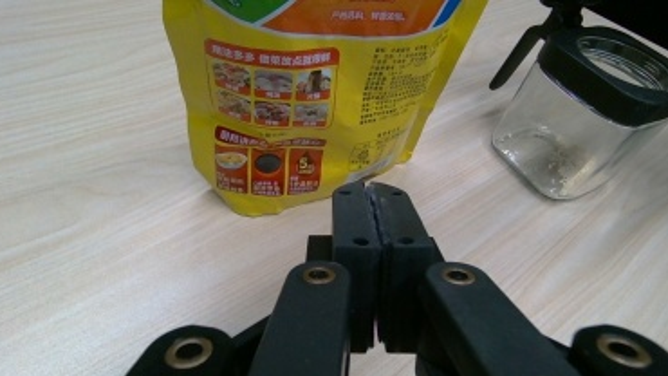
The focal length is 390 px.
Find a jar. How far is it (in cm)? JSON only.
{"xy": [603, 93], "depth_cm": 20.4}
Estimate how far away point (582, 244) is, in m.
0.24
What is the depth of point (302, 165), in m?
0.20
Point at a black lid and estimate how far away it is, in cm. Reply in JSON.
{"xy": [649, 102], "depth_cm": 19.5}
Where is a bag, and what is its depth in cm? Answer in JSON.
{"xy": [313, 76], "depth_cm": 15.4}
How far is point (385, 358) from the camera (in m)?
0.17
